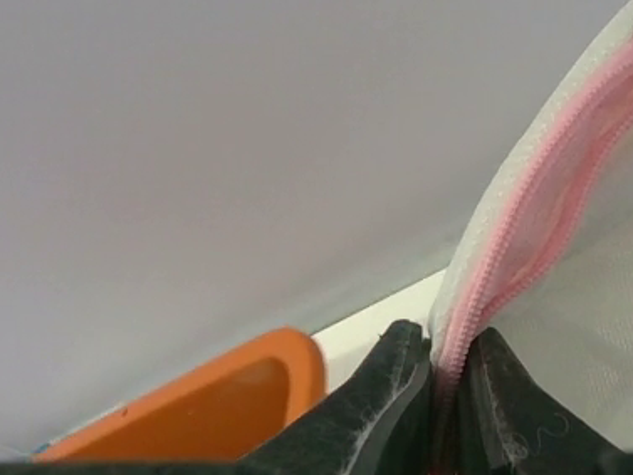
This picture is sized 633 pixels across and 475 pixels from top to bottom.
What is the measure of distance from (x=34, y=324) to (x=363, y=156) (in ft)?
1.23

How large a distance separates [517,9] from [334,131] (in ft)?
0.43

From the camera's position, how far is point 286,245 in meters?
0.53

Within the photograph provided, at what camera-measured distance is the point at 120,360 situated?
714 mm

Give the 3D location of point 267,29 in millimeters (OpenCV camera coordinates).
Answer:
(-23, -105, 380)

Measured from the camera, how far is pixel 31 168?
1.654 ft

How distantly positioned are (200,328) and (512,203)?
21.21 inches

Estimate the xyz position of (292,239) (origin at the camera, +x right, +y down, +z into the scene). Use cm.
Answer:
(-1.4, 0.1, 52.1)

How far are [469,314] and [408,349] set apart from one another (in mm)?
12

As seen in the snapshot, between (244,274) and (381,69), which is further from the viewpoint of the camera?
(244,274)

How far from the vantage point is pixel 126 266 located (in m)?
0.58

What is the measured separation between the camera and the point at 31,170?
504 mm

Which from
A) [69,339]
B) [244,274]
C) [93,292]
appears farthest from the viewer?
[69,339]

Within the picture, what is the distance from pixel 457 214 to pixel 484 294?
1.164ft

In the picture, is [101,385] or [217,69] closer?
[217,69]

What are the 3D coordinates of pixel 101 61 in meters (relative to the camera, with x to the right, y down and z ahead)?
(-0.111, -0.094, 0.418)

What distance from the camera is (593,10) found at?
33.5cm

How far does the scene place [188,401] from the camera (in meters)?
0.42

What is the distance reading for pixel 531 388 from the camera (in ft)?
0.33

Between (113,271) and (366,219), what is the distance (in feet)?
0.70

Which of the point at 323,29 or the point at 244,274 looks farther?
the point at 244,274

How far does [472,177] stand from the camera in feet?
1.45

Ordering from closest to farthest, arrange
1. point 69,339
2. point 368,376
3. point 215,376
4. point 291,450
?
1. point 291,450
2. point 368,376
3. point 215,376
4. point 69,339
